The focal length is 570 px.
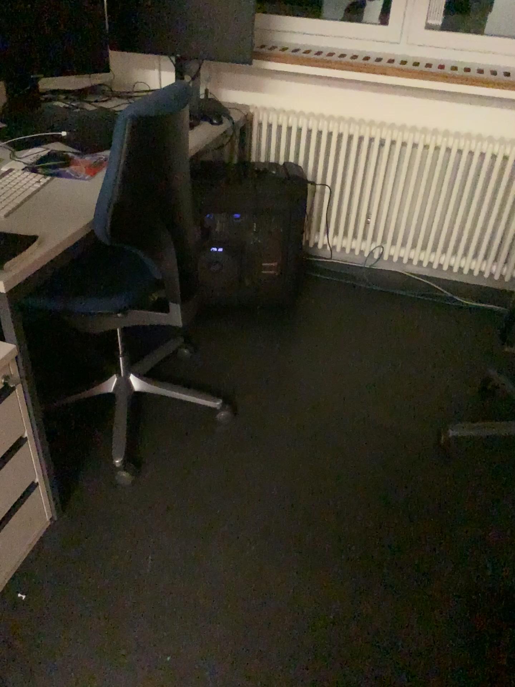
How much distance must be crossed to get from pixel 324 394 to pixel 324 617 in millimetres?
850

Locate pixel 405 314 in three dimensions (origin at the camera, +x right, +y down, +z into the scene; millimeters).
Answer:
(676, -101, 2592)

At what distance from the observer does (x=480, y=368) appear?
2.27 meters

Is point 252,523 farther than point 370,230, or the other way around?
point 370,230

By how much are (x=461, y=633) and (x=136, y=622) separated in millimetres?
791

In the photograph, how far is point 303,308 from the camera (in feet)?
8.50

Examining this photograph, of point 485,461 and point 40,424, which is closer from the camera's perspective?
point 40,424

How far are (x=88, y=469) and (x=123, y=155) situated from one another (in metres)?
0.96

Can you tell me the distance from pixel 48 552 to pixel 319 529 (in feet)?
2.42

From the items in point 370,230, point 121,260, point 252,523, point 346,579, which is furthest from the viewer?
point 370,230

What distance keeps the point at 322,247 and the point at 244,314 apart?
0.61m

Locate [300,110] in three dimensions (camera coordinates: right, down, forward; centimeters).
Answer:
(20, -103, 258)

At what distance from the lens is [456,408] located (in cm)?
206

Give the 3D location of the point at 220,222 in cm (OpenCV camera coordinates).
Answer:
(-15, -47, 237)

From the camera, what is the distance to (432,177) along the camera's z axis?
2527 mm

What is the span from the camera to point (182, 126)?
1.42 m

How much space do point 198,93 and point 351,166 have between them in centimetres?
74

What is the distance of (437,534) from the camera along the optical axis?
1625mm

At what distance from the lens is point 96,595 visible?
1.41 m

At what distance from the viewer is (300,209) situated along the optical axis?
235 cm

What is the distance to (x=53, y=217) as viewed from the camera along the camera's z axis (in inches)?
55.6

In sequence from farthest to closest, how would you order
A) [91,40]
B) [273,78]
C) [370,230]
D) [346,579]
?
[370,230]
[273,78]
[91,40]
[346,579]
